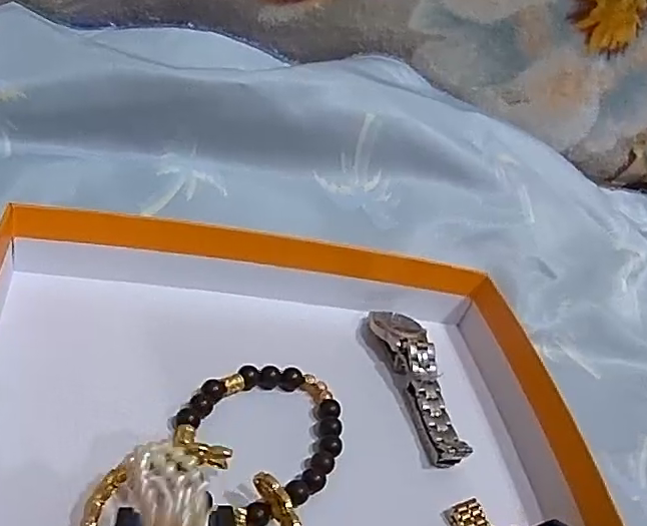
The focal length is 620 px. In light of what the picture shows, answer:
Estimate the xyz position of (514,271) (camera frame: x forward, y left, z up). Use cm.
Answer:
(30.5, -9.8, -0.1)

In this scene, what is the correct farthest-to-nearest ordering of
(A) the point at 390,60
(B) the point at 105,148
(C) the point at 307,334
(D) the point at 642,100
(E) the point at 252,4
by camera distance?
(D) the point at 642,100
(A) the point at 390,60
(E) the point at 252,4
(B) the point at 105,148
(C) the point at 307,334

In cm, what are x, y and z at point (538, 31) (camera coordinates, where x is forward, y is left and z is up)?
(36.1, -14.3, 14.9)

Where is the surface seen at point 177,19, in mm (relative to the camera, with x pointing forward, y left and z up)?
(325, 75, 140)

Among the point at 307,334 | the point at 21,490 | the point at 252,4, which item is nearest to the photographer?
the point at 21,490

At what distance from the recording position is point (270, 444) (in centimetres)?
19.3

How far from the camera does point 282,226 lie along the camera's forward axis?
0.279 m

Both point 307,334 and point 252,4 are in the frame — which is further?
point 252,4

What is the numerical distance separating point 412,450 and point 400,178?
13.9 cm

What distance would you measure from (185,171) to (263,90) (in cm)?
5.3

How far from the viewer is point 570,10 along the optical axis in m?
0.350

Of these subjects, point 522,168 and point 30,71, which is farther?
point 522,168

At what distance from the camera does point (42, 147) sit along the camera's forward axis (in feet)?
0.874

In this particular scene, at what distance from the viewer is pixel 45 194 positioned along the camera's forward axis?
0.246 m

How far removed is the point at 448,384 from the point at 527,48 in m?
0.239

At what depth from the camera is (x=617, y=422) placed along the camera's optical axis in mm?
269

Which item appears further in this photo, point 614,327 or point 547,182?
point 547,182

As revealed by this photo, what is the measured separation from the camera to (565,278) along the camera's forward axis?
31.7 centimetres

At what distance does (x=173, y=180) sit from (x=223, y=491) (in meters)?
0.153

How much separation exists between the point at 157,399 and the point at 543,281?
21.0 centimetres

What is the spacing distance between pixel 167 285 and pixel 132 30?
154 mm

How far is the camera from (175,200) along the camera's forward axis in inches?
10.52

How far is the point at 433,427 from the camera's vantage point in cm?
21.7
